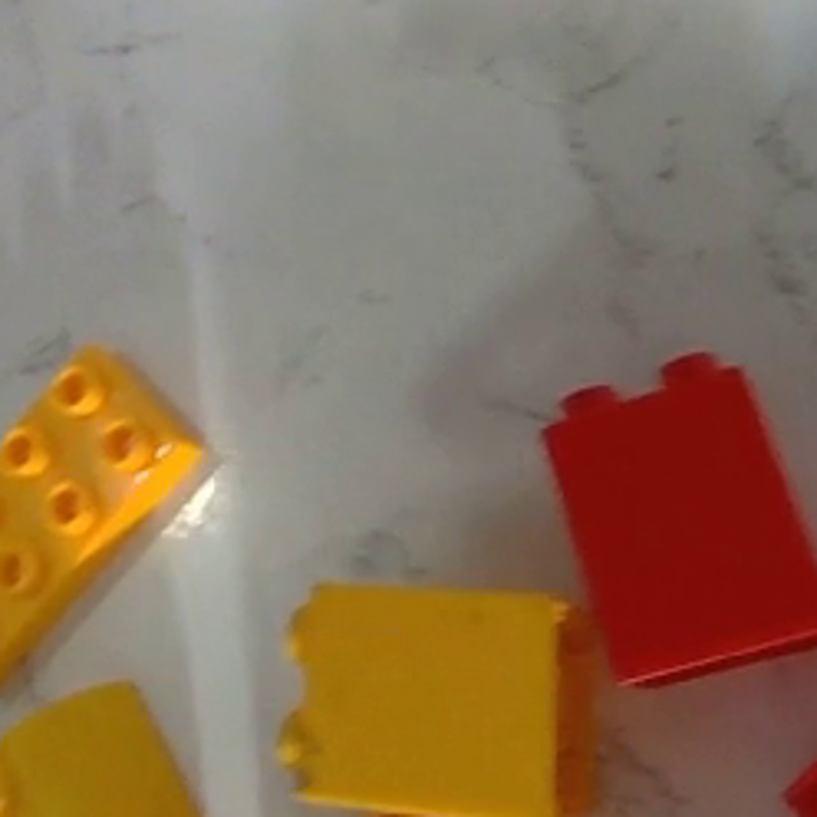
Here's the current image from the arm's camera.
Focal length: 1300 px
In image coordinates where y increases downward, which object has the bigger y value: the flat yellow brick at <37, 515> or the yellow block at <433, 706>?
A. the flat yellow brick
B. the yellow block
B.
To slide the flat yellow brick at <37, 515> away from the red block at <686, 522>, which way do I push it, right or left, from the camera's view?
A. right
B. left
B.
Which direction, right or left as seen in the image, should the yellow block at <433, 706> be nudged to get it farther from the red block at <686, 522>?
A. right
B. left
B.
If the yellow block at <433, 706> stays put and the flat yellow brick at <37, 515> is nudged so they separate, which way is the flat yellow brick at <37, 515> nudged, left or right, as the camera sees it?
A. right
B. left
B.
